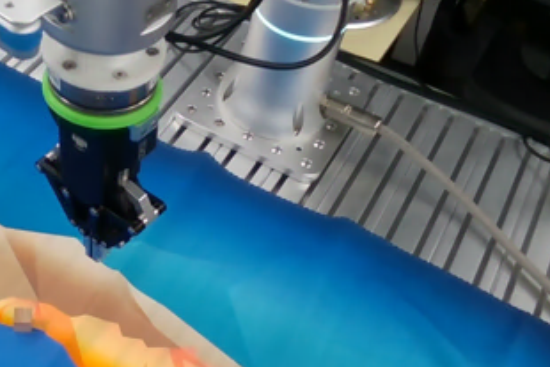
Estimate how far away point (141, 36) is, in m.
0.518
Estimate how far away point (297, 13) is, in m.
0.990
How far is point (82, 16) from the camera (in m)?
0.501
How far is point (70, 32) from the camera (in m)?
0.514
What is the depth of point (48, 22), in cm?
52.0
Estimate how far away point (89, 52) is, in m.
0.521
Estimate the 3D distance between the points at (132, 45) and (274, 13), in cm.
54.7
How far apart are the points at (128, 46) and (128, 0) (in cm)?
3.4
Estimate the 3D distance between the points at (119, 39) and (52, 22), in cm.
4.5
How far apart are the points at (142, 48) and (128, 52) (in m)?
0.010
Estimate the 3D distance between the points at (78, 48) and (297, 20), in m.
0.551
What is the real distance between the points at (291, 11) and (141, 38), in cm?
53.1
